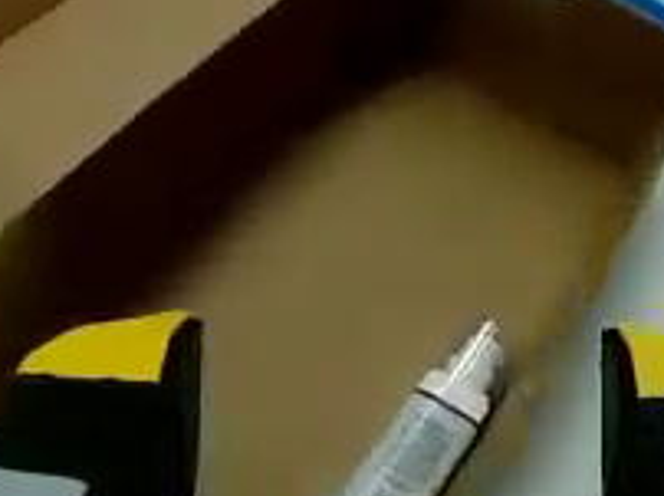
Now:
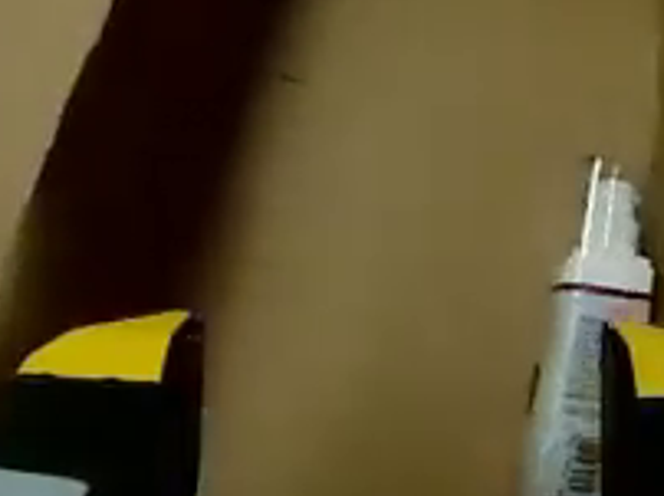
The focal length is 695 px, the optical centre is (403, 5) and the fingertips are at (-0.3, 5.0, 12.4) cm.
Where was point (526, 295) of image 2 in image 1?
[393, 397]
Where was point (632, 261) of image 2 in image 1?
[479, 396]
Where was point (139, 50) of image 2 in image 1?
[166, 135]
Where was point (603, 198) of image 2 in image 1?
[480, 348]
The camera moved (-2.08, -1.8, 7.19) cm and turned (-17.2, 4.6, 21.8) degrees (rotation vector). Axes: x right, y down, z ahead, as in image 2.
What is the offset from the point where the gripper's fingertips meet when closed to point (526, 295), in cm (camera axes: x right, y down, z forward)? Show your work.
Match in image 1: (393, 397)
Lens distortion: too large to triangulate
Estimated depth ≈ 19.6 cm
Right of the camera ≈ 3.7 cm
Down from the camera ≈ 8.8 cm
From the fingertips = (right, down, depth) - fingertips = (3.7, 8.8, 19.6) - (-0.3, 5.0, 12.4) = (4.0, 3.8, 7.2) cm
Would closing now pinch that exact spot? no
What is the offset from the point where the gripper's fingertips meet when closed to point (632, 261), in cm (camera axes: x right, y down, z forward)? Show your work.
Match in image 1: (479, 396)
Lens distortion: too large to triangulate
Estimated depth ≈ 17.6 cm
Right of the camera ≈ 6.4 cm
Down from the camera ≈ 7.1 cm
From the fingertips = (right, down, depth) - fingertips = (6.4, 7.1, 17.6) - (-0.3, 5.0, 12.4) = (6.7, 2.1, 5.2) cm
Would closing now pinch that exact spot? no
